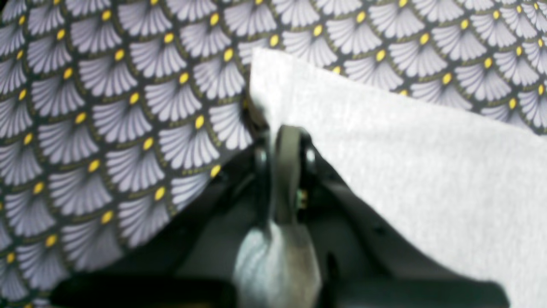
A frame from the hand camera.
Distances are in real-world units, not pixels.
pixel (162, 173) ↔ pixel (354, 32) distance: 0.13 m
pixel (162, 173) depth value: 0.11 m
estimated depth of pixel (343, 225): 0.07 m
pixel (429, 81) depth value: 0.12 m
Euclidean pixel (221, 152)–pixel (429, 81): 0.12 m
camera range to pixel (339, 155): 0.11 m
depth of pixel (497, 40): 0.13 m
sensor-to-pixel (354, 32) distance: 0.13 m
